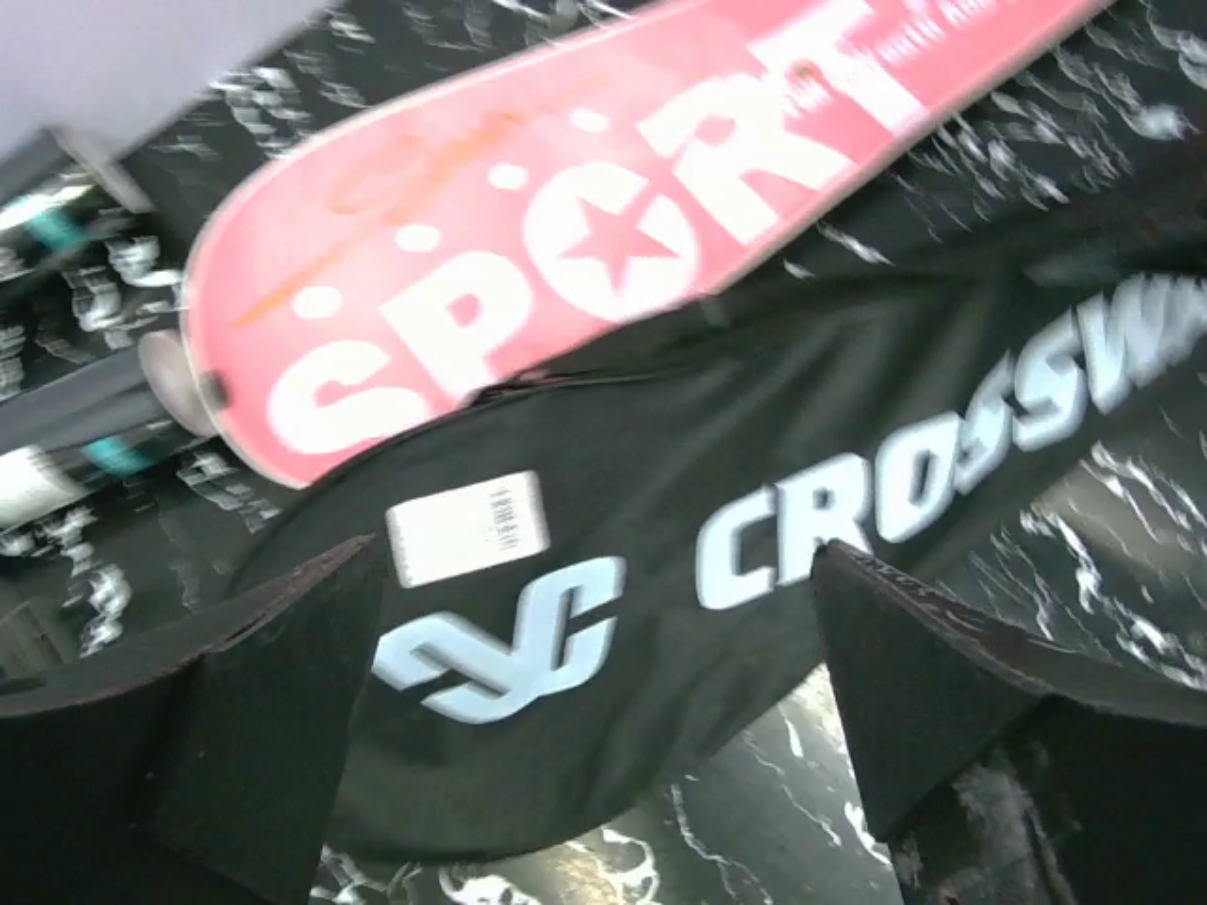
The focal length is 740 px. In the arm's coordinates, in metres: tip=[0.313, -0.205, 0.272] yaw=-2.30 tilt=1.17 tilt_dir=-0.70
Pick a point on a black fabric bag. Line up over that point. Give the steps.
Black fabric bag: at (606, 528)
Going straight down, the gripper lands at: (628, 627)
Error right in the picture ≈ -0.008 m
Error up in the picture ≈ 0.037 m
Picture right, in the arm's axes = (cos(yaw), sin(yaw)) = (cos(-2.30), sin(-2.30)) = (-0.666, -0.746)
Picture up, in the arm's axes = (-sin(yaw), cos(yaw)) = (0.746, -0.666)
Move = error right · picture right + error up · picture up = -0.008 · (-0.666, -0.746) + 0.037 · (0.746, -0.666) = (0.033, -0.019) m
Target = tip + move = (0.313, -0.205) + (0.033, -0.019) = (0.346, -0.224) m
Length of the move = √(0.033² + (-0.019)²) = 0.038 m
Lined up before moving (within 0.02 m)? 0.038 ≥ 0.02, so no
